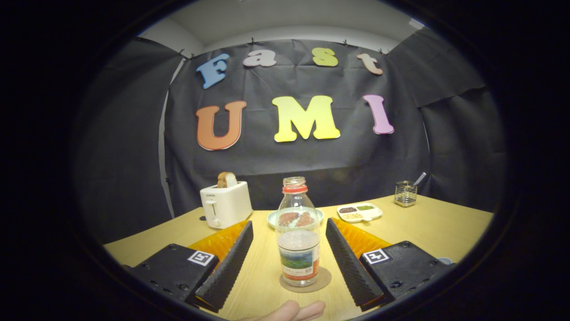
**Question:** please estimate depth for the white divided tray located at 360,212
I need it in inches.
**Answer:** The depth is 18.2 inches.

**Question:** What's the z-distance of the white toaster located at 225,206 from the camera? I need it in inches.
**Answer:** The white toaster located at 225,206 sits about 16.9 inches away.

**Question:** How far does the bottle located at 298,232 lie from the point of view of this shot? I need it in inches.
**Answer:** Approximately 6.2 inches.

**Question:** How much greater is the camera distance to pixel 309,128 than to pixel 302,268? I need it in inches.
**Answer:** About 22.8 inches.

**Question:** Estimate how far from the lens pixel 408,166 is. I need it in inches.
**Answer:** Depth: 27.6 inches.

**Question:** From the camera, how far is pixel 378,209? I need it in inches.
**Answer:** It's roughly 17.5 inches from the lens.

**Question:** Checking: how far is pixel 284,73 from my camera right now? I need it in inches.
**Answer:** Around 30.6 inches.

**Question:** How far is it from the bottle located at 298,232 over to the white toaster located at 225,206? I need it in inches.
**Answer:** I'd say 13.7 inches.

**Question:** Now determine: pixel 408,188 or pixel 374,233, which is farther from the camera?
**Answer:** Pixel 408,188, I'd say.

